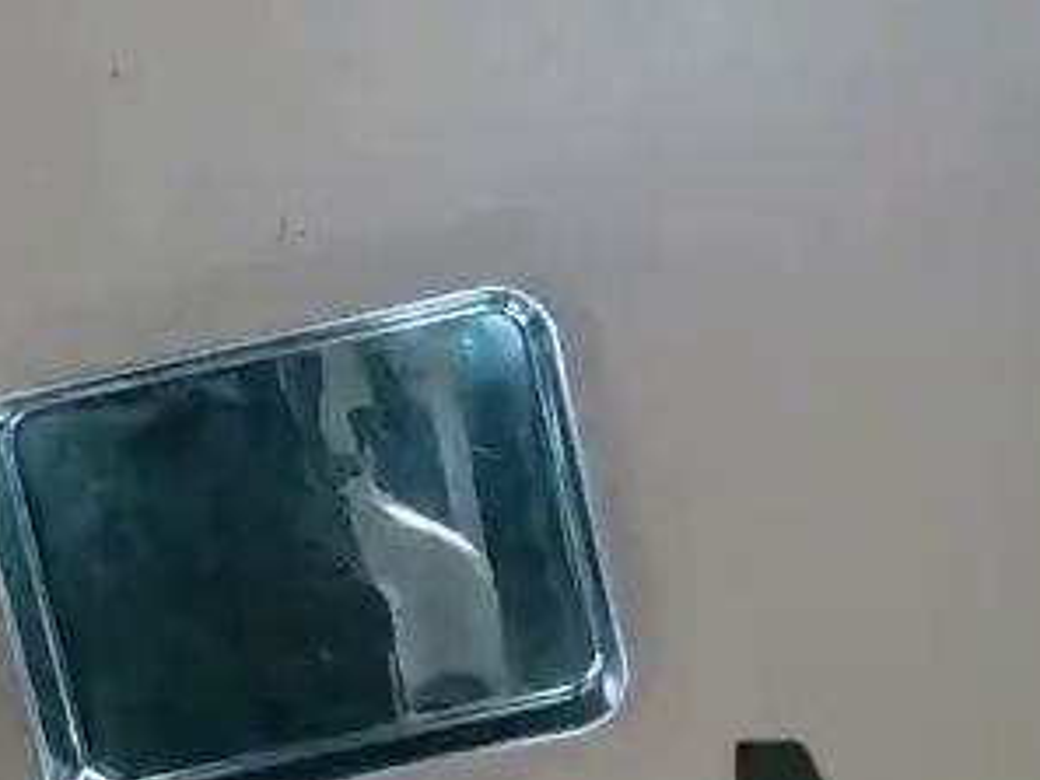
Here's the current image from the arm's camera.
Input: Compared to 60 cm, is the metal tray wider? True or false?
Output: False
